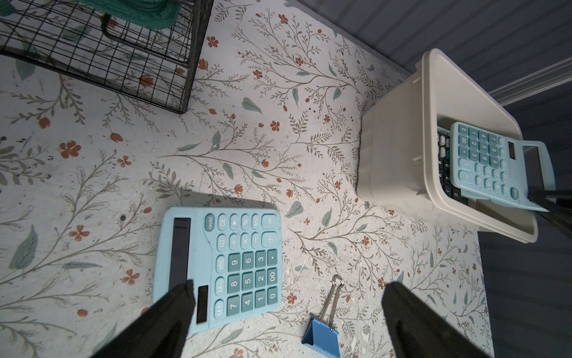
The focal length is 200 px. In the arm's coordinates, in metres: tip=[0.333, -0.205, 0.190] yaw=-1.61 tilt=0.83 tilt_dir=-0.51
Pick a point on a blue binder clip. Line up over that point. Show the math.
Blue binder clip: pixel (320, 336)
Spot straight below the gripper: (225, 258)
Error right in the image ≈ 0.133 m
Error up in the image ≈ -0.101 m
Image right, in the arm's axes = (cos(yaw), sin(yaw)) = (cos(-1.61), sin(-1.61)) = (-0.039, -0.999)
Image up, in the arm's axes = (-sin(yaw), cos(yaw)) = (0.999, -0.039)
Move = error right × image right + error up × image up = 0.133 × (-0.039, -0.999) + (-0.101) × (0.999, -0.039) = (-0.106, -0.129) m
Goal = tip + move = (0.333, -0.205) + (-0.106, -0.129) = (0.227, -0.334) m
Length of the move = √((-0.106)² + (-0.129)²) = 0.167 m
Lined up already (within 0.02 m)? 0.167 ≥ 0.02, so no
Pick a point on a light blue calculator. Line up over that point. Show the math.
Light blue calculator: pixel (219, 248)
Spot straight below the gripper: (225, 258)
Error right in the image ≈ -0.007 m
Error up in the image ≈ 0.010 m
Image right, in the arm's axes = (cos(yaw), sin(yaw)) = (cos(-1.61), sin(-1.61)) = (-0.039, -0.999)
Image up, in the arm's axes = (-sin(yaw), cos(yaw)) = (0.999, -0.039)
Move = error right × image right + error up × image up = -0.007 × (-0.039, -0.999) + 0.010 × (0.999, -0.039) = (0.010, 0.007) m
Goal = tip + move = (0.333, -0.205) + (0.010, 0.007) = (0.343, -0.198) m
Length of the move = √(0.010² + 0.007²) = 0.012 m
Lined up already (within 0.02 m)? 0.012 < 0.02, so yes
